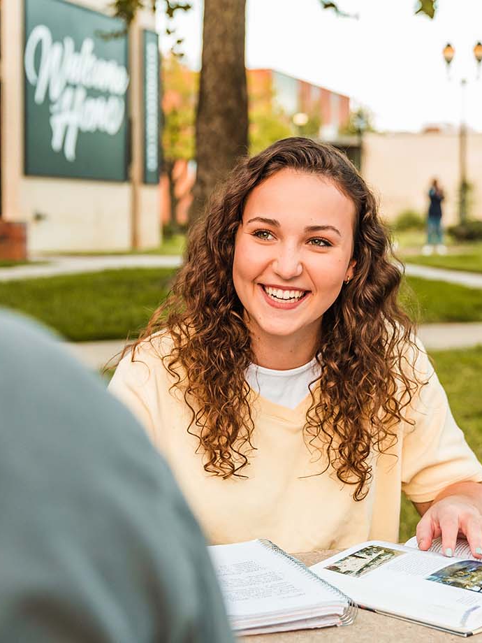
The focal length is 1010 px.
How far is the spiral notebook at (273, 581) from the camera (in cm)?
170.9
